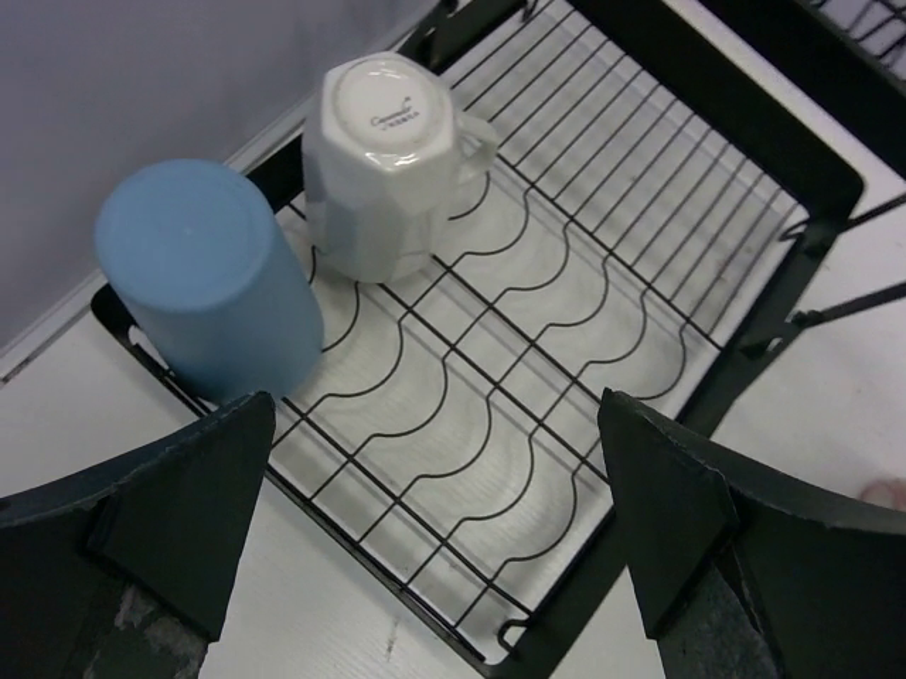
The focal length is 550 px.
[INFO] the white mug at (385, 159) left/right of gripper: Left.
[INFO] the light blue cup at (196, 255) distance (gripper tips): 10.3 cm.
[INFO] end effector approach distance the white mug at (385, 159): 13.5 cm.
[INFO] fingers to the dish rack at (637, 248) forward along the approach axis: 23.5 cm.
[INFO] the dish rack at (637, 248) lateral side relative to the gripper: Right.
